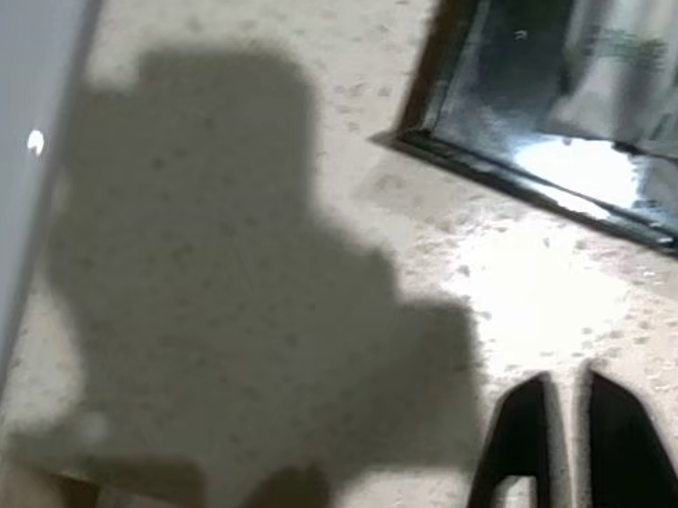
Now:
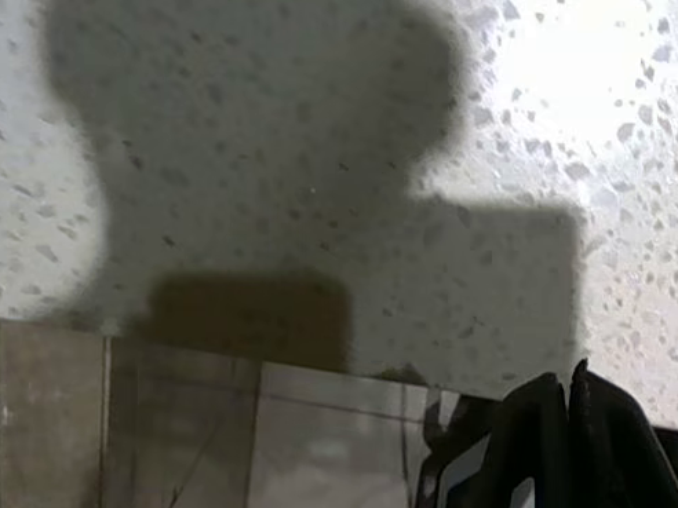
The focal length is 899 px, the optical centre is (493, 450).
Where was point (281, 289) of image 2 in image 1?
[313, 483]
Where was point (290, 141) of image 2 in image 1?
[340, 378]
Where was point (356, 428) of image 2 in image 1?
out of view
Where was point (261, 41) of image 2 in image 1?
[332, 310]
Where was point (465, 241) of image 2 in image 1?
[457, 464]
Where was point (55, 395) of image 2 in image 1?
out of view
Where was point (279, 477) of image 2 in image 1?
out of view
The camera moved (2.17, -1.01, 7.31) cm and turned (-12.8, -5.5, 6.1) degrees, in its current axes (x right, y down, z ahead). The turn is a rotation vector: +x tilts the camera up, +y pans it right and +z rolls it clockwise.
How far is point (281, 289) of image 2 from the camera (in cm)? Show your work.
Match in image 1: (313, 483)
Lens distortion: small
Corrected for the turn = (313, 483) rotated by (12.8, 5.5, -6.1) degrees = (393, 296)
Shift in x = 393 - 281 = 112 px
Pixels from centre = 393 - 493 = -100 px
Depth = (focal length · move right - pixels from centre · move ahead) / shift = (899 · 2.17 - (-100) · 7.31) / 112 = (1950.83 - (-731)) / 112 = 2681.83 / 112 = 23.9 cm
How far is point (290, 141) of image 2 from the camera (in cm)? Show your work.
Match in image 1: (340, 378)
Lens distortion: small
Corrected for the turn = (340, 378) rotated by (12.8, 5.5, -6.1) degrees = (405, 184)
Shift in x = 405 - 290 = 115 px
Pixels from centre = 405 - 493 = -88 px
Depth = (focal length · move right - pixels from centre · move ahead) / shift = (899 · 2.17 - (-88) · 7.31) / 115 = (1950.83 - (-643.28)) / 115 = 2594.11 / 115 = 22.6 cm
